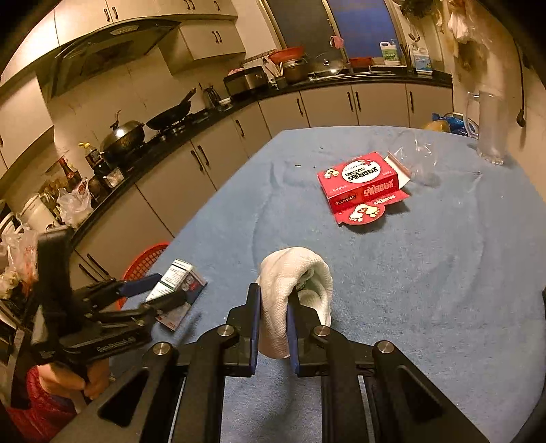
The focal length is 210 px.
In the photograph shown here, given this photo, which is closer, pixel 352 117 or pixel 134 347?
pixel 134 347

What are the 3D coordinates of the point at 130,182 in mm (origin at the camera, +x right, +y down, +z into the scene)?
(-593, -227, 739)

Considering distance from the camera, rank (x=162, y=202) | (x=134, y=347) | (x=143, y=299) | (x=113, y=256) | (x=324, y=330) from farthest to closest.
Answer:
1. (x=162, y=202)
2. (x=113, y=256)
3. (x=143, y=299)
4. (x=134, y=347)
5. (x=324, y=330)

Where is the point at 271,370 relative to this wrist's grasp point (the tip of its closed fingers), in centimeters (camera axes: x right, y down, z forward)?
(0.2, 7.9, 2.1)

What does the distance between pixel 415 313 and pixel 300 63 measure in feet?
6.206

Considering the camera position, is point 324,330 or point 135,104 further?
point 135,104

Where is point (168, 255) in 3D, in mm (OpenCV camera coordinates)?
(-164, 33, 317)

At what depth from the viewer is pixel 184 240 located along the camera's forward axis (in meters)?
0.332

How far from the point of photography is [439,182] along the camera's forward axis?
0.785ft

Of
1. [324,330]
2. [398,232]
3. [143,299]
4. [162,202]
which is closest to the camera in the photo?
[324,330]

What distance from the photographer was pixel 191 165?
1017mm

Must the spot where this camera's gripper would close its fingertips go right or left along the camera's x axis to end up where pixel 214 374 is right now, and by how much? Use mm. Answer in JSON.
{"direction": "left", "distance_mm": 18}

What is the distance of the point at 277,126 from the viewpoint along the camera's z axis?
1.496m

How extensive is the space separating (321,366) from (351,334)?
0.112 m

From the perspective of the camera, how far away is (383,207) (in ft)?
0.736

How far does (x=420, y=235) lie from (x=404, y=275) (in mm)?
61

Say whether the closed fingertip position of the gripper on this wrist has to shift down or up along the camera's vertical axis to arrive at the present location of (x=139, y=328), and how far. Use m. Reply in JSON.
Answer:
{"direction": "down", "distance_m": 0.037}

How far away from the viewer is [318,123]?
52.64 inches

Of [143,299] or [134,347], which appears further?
[143,299]

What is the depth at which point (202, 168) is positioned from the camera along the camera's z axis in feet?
3.573

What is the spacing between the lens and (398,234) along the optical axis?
207mm

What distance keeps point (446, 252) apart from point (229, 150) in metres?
1.291

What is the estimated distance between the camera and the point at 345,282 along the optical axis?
19.2 cm

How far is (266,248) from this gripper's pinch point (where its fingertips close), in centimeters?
13.3

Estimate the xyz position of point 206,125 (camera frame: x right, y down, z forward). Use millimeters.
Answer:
(-355, -629, 1049)

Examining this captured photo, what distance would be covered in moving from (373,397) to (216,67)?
2.387 meters

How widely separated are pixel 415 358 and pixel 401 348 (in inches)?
0.68
